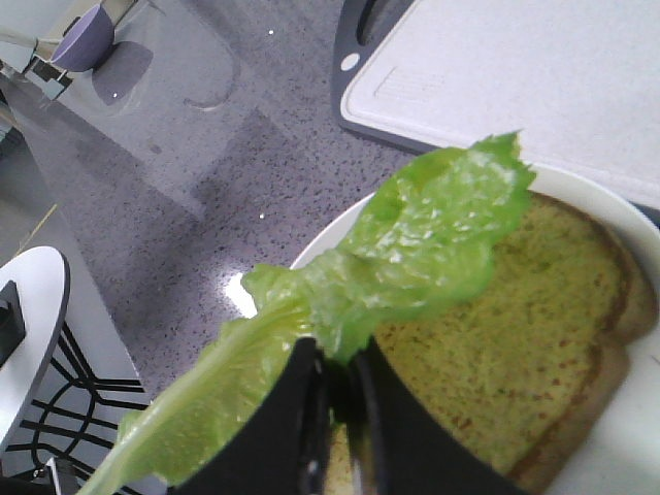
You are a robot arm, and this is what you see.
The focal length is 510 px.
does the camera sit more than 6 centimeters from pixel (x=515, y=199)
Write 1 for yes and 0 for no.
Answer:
1
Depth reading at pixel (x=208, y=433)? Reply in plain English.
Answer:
Pixel (x=208, y=433) appears at a camera distance of 13.7 centimeters.
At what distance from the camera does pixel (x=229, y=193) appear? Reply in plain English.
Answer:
Measured from the camera, pixel (x=229, y=193) is 38.4 centimeters away.
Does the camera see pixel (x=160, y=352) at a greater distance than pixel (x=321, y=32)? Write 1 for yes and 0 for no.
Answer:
0
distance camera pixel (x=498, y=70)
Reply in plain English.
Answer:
Judging by eye, pixel (x=498, y=70) is 27.0 centimeters from the camera.
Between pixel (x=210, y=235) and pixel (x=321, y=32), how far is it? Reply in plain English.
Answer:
Taking depth into account, pixel (x=321, y=32) and pixel (x=210, y=235) are 20.1 centimeters apart.
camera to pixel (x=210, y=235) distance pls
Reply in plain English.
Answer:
Pixel (x=210, y=235) lies at roughly 36.9 centimeters from the camera.
